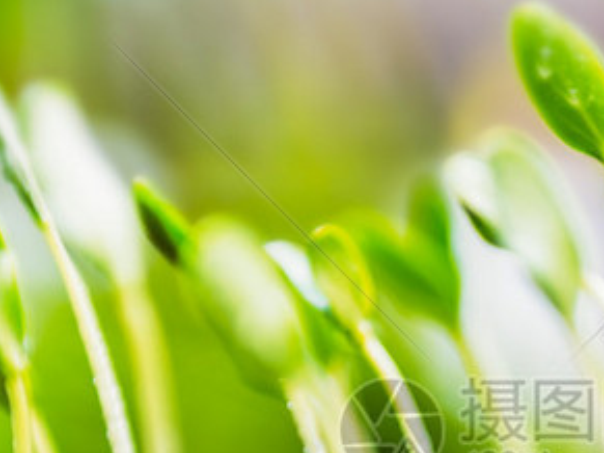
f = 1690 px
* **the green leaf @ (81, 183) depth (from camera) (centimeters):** 17
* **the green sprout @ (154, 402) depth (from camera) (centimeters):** 16
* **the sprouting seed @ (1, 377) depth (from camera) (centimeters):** 17
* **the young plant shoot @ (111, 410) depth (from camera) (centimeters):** 17
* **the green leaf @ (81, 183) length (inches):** 1
